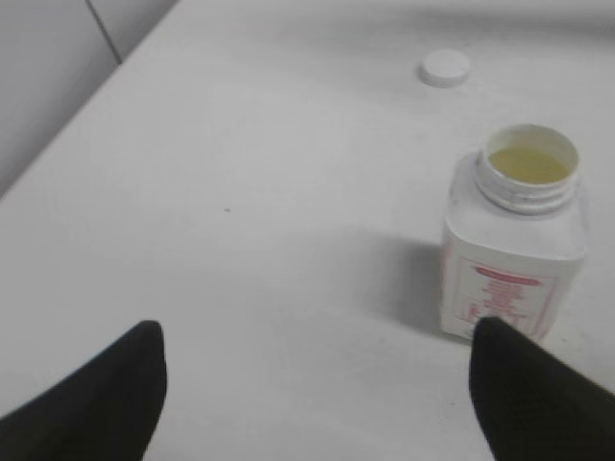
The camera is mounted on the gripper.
Operator: Which side border of the image, left or right, has more space between it and the white cap at 445,67?
Robot: left
Operator: Suppose a leash fixed at the camera lets a toy go as far as the white cap at 445,67 at most. Could the toy get to the bottle at 515,223?
Robot: yes
